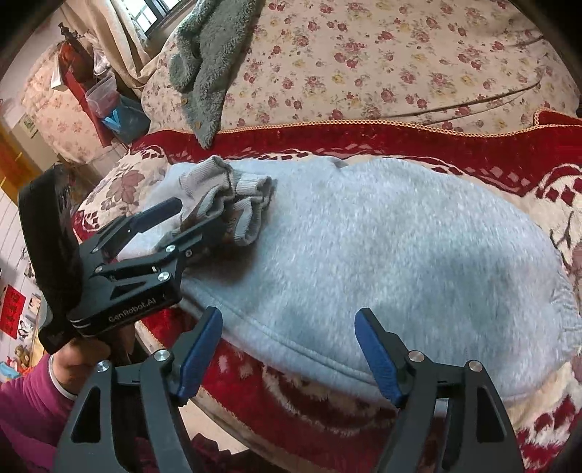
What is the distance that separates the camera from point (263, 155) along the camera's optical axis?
17.50 inches

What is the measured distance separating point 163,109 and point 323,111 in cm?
67.5

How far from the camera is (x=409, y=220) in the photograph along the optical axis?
0.160 metres

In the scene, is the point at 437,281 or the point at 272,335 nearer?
the point at 437,281

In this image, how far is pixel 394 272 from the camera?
143mm

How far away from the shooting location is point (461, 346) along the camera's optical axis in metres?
0.093

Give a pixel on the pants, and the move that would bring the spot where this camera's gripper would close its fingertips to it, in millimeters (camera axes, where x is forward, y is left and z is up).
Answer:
[382, 247], offset (28, -69, 39)

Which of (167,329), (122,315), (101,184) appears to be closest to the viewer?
(122,315)

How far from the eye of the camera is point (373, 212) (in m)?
0.173

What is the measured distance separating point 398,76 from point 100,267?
0.499m

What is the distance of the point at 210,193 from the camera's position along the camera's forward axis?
21.0 centimetres

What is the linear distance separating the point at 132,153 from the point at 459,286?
39.28 inches

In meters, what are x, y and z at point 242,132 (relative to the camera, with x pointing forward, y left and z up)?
(0.514, 0.119, 0.306)

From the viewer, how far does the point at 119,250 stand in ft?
0.513

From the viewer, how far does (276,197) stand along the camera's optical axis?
0.236 m

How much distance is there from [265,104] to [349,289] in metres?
0.486

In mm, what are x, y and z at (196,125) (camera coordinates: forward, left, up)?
(565, 280, 383)

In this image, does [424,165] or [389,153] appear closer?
[424,165]
